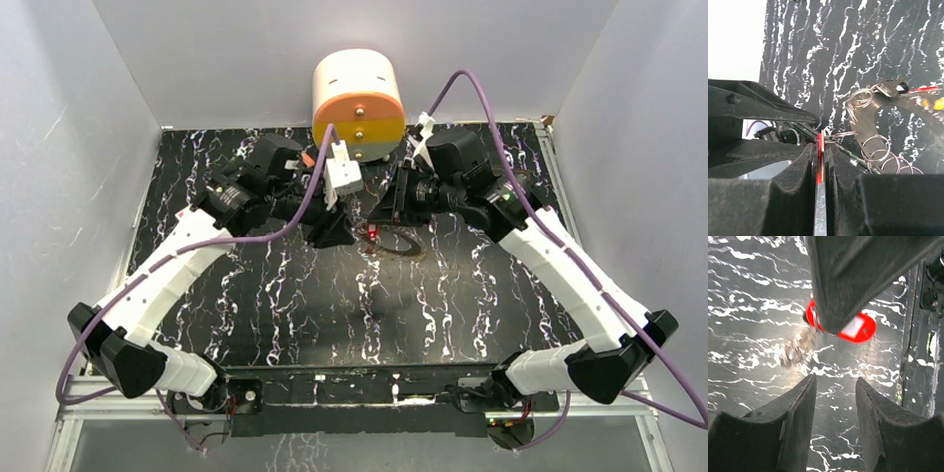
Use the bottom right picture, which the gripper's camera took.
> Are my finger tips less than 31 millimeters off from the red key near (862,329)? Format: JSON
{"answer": false}
